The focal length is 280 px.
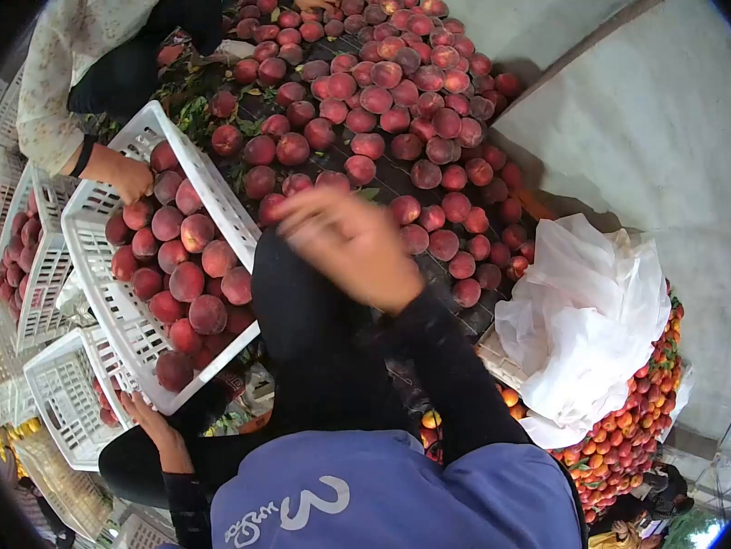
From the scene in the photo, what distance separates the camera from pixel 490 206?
73.6 centimetres

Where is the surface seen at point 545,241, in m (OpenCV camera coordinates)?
(0.406, -0.074, 0.539)

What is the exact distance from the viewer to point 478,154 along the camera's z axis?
70.4 centimetres

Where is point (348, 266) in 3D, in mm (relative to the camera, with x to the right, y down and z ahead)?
(-13, -6, 225)

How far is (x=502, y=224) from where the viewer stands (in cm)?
74.6

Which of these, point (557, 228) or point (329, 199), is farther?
point (557, 228)

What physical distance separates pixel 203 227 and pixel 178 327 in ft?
0.680

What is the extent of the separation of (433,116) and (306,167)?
355 mm

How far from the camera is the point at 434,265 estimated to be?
2.512 ft

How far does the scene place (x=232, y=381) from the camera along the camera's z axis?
2.037ft

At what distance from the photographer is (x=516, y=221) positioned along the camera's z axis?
737 mm

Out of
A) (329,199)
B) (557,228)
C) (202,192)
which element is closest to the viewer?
(329,199)

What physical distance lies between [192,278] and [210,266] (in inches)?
1.72

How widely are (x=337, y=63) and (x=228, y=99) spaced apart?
13.26 inches

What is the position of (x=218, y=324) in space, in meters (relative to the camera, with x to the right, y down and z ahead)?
(-0.284, 0.096, 0.482)

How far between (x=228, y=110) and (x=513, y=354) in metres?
0.991

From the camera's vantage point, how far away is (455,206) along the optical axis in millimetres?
700

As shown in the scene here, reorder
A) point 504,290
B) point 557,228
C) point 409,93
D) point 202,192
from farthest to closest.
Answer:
point 504,290 → point 409,93 → point 557,228 → point 202,192

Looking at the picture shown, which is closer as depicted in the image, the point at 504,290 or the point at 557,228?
the point at 557,228

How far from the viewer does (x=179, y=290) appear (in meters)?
0.455

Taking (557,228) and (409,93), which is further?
(409,93)

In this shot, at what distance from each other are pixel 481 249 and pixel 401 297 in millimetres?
558

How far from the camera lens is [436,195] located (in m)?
0.769
